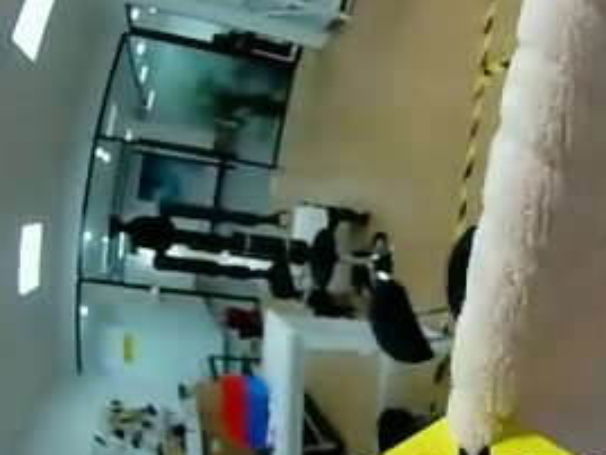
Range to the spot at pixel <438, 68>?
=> about 6.9 ft
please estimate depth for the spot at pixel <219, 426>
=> about 7.7 ft
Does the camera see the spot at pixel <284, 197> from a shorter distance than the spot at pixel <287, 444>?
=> no
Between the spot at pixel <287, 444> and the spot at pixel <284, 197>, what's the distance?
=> about 9.3 ft
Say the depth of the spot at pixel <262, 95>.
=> about 14.4 ft
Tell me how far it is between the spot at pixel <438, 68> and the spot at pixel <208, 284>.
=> about 10.0 ft
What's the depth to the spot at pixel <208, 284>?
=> about 14.6 ft
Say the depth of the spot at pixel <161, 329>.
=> about 14.4 ft
